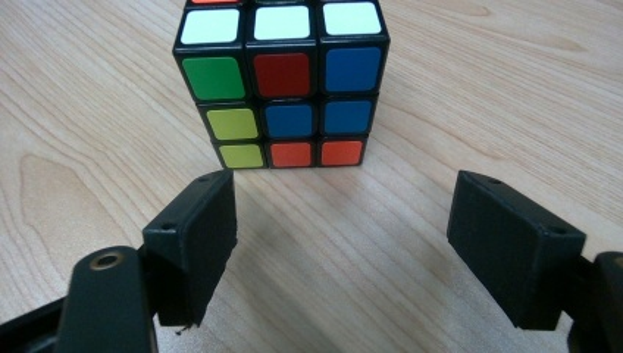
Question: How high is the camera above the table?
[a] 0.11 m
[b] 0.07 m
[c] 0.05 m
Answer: a

